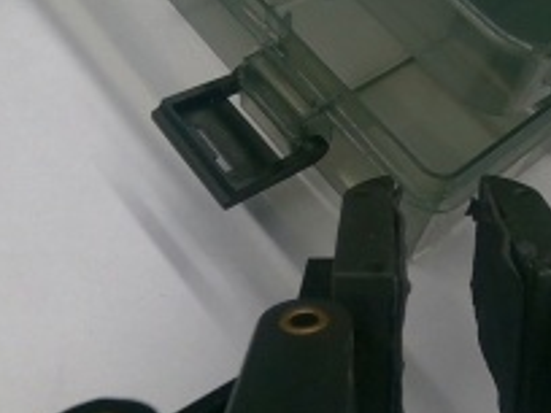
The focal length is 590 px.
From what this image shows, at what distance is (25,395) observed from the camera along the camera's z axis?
0.127m

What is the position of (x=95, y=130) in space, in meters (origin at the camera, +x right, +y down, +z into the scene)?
(-0.043, -0.019, 0.155)

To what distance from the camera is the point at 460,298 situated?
132 millimetres

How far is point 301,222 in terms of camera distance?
0.142 meters

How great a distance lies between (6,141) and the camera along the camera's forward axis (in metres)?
0.154

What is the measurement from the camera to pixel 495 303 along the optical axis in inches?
3.14

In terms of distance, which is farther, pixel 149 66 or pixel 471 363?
pixel 149 66

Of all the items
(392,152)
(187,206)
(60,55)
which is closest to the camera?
(392,152)

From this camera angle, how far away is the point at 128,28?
0.170 metres

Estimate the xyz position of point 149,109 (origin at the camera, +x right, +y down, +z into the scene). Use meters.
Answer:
(-0.031, -0.025, 0.157)

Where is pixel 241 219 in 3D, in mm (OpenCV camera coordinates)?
(-7, 3, 142)

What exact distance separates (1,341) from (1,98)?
0.203 ft

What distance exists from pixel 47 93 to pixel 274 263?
0.074 metres

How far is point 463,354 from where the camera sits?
0.126m

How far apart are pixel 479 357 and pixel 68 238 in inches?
3.75

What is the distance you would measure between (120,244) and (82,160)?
25 millimetres

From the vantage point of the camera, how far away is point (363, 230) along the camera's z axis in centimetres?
8.2

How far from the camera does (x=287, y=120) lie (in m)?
0.118

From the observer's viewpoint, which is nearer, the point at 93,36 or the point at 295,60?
the point at 295,60

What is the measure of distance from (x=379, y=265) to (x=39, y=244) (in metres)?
0.093

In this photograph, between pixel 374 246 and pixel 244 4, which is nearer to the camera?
pixel 374 246

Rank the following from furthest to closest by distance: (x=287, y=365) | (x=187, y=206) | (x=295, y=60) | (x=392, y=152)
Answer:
(x=187, y=206)
(x=295, y=60)
(x=392, y=152)
(x=287, y=365)

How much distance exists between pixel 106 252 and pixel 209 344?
0.032 metres
